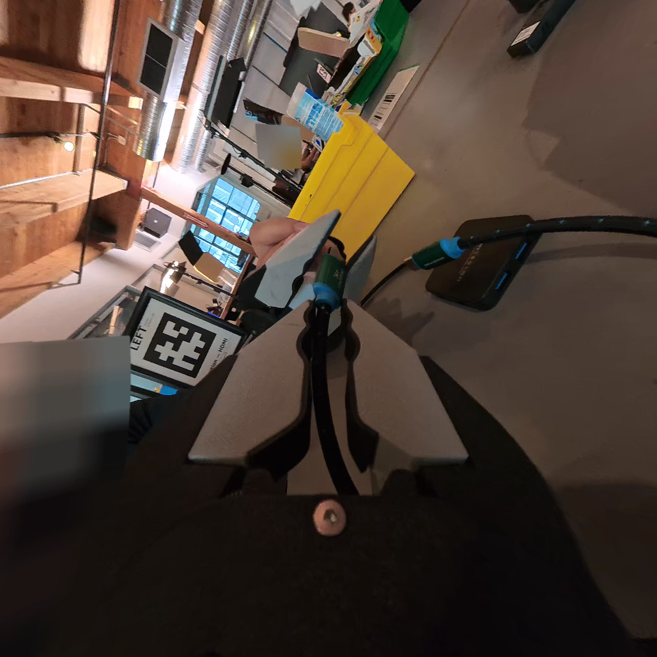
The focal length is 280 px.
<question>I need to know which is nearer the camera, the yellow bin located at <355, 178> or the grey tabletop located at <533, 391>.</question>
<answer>grey tabletop</answer>
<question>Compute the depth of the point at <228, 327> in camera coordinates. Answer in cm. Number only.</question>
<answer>82.0</answer>
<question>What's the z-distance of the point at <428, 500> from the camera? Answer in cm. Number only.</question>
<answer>5.2</answer>
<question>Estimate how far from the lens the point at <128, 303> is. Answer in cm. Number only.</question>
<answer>463.0</answer>
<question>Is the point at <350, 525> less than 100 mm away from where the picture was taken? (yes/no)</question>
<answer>yes</answer>
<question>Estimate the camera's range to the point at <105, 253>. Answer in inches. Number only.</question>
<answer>192.4</answer>
